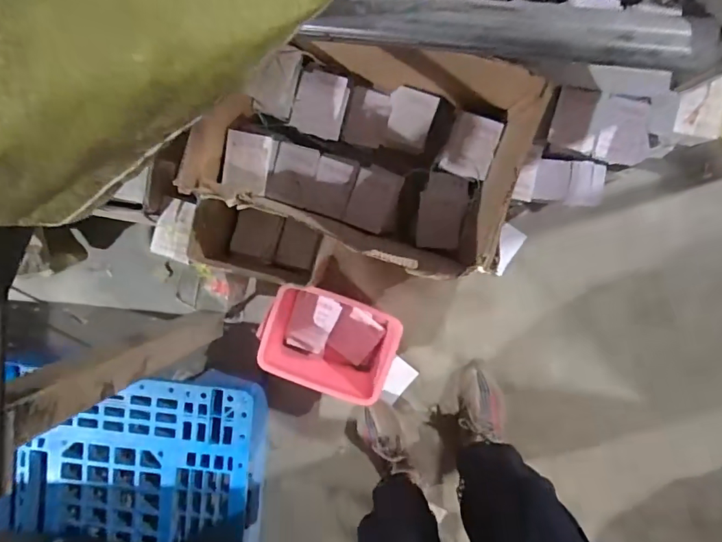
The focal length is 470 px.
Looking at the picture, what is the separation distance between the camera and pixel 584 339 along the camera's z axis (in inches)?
40.25

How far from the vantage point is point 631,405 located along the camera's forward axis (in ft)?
3.351

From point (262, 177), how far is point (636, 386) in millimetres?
890

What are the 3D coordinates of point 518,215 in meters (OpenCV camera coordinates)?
(0.328, -0.117, 0.991)

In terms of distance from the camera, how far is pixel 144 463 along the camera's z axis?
0.974 meters

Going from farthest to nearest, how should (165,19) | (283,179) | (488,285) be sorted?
(488,285) > (283,179) > (165,19)

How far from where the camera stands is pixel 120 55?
0.494 ft

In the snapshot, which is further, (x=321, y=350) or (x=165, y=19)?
(x=321, y=350)

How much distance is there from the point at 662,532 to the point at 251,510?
0.900 m

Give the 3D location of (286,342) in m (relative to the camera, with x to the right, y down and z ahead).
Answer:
(-0.161, 0.153, 1.022)

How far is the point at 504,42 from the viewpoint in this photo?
0.796 ft

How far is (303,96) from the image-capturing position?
3.070 feet

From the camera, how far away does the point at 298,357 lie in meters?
1.009

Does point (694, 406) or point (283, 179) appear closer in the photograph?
point (283, 179)

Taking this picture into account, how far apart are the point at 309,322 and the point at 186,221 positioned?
0.325 metres

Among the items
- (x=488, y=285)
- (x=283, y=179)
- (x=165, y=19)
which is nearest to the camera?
(x=165, y=19)

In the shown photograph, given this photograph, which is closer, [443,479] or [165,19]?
[165,19]

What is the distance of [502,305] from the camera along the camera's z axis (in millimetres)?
1009

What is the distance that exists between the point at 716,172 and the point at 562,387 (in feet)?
1.750

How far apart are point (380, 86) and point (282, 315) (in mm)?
516

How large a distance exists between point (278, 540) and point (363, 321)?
502mm

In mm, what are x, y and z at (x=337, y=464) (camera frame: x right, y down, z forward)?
(-55, 441, 1080)

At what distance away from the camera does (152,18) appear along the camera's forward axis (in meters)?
0.151
